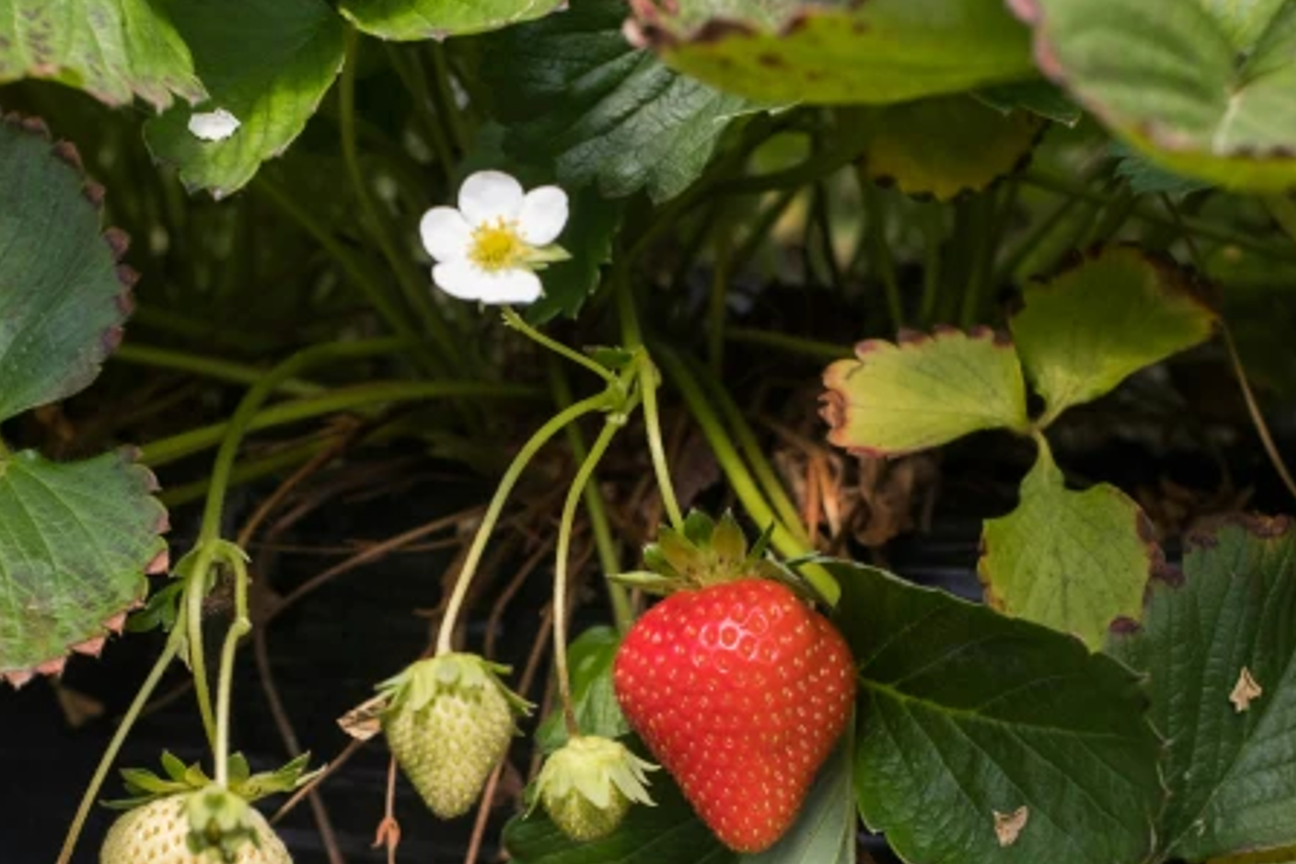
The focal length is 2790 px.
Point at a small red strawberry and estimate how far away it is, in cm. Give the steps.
Location: (734, 682)
Endpoints: (691, 517), (772, 842)
Span in the image = sqrt((772 - 691)**2 + (842 - 517)**2) = 335 px
Real span ~ 4.2 cm
Depth = focal length * real span / span in the image = 2790 * 4.2 / 335 = 35.0 cm
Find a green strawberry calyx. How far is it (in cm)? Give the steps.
Location: (708, 558)
Endpoints: (616, 575), (792, 569)
Span in the image = sqrt((792 - 616)**2 + (575 - 569)**2) = 176 px
Real span ~ 2.3 cm
Depth = focal length * real span / span in the image = 2790 * 2.3 / 176 = 36.5 cm
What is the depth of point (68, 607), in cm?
35.2
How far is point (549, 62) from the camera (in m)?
0.368
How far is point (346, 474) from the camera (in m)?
0.445
